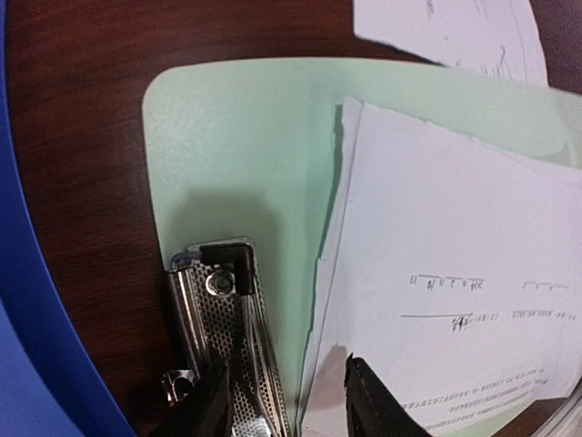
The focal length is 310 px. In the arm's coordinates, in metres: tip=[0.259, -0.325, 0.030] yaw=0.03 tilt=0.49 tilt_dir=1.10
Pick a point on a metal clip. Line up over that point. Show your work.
Metal clip: at (227, 332)
Going straight down, the gripper lands at: (281, 358)
Offset right in the picture ≈ -0.019 m
Offset up in the picture ≈ 0.014 m
Picture right, in the arm's axes = (cos(yaw), sin(yaw)) = (cos(0.03), sin(0.03)) = (1.000, 0.030)
Picture up, in the arm's axes = (-sin(yaw), cos(yaw)) = (-0.030, 1.000)
Move = offset right × picture right + offset up × picture up = -0.019 × (1.000, 0.030) + 0.014 × (-0.030, 1.000) = (-0.019, 0.013) m
Goal = tip + move = (0.259, -0.325) + (-0.019, 0.013) = (0.240, -0.312) m
Distance to move = √((-0.019)² + 0.013²) = 0.023 m
Lined up before the move (within 0.02 m)? 0.023 ≥ 0.02, so no
